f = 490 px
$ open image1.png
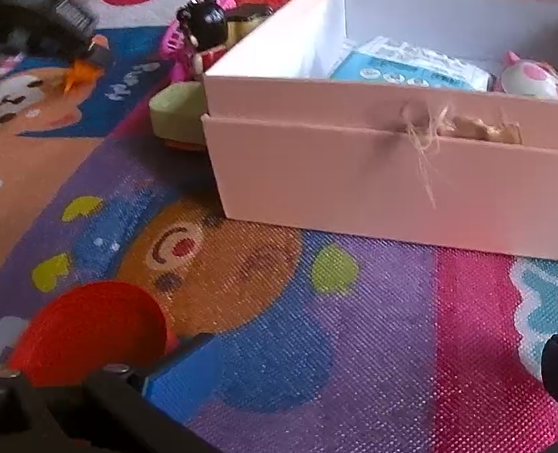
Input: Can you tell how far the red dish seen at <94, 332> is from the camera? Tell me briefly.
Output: The depth is 6.9 inches.
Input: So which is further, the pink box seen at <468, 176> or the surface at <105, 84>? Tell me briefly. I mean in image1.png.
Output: The surface at <105, 84> is further.
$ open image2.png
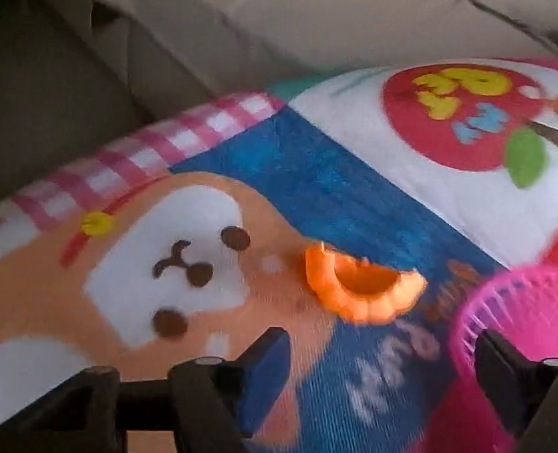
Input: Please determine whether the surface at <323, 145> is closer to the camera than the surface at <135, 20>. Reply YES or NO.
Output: YES.
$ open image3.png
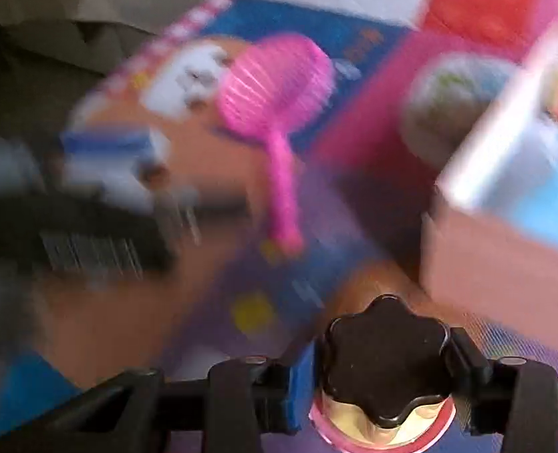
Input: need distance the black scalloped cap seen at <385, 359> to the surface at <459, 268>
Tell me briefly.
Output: roughly 4.0 inches
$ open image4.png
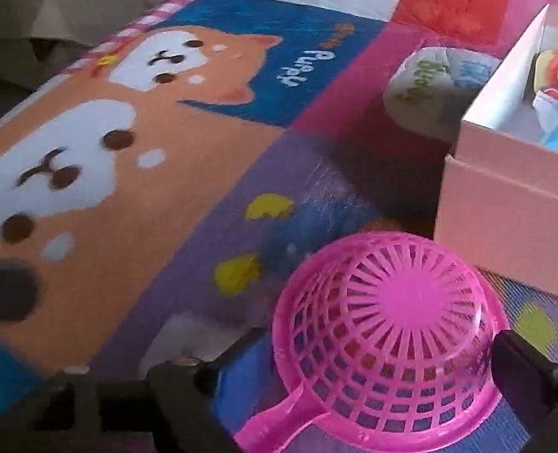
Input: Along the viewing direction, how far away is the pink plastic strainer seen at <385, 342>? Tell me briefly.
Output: Looks like 4.5 inches.
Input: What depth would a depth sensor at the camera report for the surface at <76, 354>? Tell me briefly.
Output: Somewhere near 7.5 inches.
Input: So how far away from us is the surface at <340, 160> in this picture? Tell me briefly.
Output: It's about 10.7 inches away.
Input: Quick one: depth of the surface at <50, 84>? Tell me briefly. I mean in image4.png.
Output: I'd say 14.4 inches.
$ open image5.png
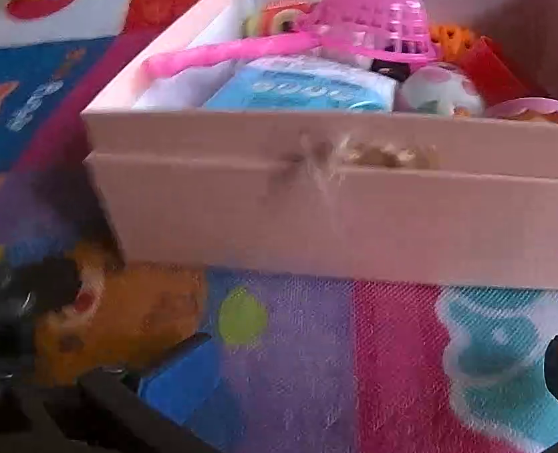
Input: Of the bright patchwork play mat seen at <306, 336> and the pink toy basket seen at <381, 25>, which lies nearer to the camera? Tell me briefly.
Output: The bright patchwork play mat is closer.
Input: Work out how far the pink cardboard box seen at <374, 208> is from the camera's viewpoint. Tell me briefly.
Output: I'd say 5.9 inches.
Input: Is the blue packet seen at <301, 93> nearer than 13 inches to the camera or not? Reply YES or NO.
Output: YES.
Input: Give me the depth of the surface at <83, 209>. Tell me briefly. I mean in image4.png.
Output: I'd say 10.1 inches.
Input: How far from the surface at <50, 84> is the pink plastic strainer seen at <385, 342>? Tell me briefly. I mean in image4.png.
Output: They're about 14.1 inches apart.
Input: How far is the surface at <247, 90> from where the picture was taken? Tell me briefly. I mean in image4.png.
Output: It's roughly 13.4 inches from the lens.
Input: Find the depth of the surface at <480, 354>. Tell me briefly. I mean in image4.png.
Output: Roughly 4.4 inches.
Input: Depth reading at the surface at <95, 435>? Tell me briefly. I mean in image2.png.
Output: The camera is 2.7 inches from the surface at <95, 435>.
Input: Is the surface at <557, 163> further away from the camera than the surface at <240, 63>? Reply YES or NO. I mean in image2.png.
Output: NO.
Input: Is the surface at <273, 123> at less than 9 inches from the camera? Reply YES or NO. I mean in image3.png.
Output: NO.
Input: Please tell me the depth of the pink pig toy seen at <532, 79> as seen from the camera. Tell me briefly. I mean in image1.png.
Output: That's 8.1 inches.
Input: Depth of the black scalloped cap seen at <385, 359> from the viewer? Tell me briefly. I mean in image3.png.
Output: It's 4.7 inches away.
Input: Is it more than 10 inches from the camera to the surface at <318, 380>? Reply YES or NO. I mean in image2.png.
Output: NO.
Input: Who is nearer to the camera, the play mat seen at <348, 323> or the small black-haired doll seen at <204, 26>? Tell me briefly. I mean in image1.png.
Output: The play mat is closest.
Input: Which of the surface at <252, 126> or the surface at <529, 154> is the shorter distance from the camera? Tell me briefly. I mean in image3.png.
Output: It looks like the surface at <529, 154> is nearer.
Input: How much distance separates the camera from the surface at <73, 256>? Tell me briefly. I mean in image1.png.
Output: I'd estimate 8.6 inches.
